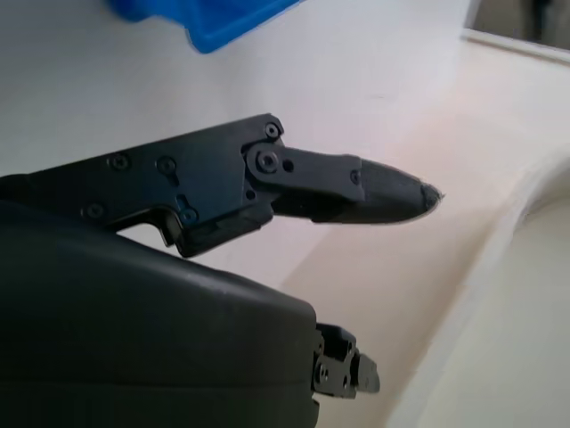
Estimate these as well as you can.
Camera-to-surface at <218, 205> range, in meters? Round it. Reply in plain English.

The scene depth at the surface at <218, 205> is 0.08 m.

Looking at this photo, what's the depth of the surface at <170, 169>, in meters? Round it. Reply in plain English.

The estimated depth of the surface at <170, 169> from the camera is 0.08 m.

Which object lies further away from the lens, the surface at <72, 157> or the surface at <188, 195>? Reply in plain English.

In this photo, of the surface at <72, 157> and the surface at <188, 195>, the more distant one is the surface at <72, 157>.

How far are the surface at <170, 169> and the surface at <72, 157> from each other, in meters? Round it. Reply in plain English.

Going straight from the surface at <170, 169> to the surface at <72, 157> covers 0.19 m.

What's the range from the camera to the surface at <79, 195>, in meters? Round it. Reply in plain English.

From the viewpoint of this photo, the surface at <79, 195> is 0.07 m away.

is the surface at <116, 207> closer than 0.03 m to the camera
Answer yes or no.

No

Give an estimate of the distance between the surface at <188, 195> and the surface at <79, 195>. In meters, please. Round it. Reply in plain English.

The direct distance between the surface at <188, 195> and the surface at <79, 195> works out to 0.02 m.

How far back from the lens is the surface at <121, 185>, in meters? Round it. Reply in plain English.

The surface at <121, 185> sits 0.07 m from the camera.

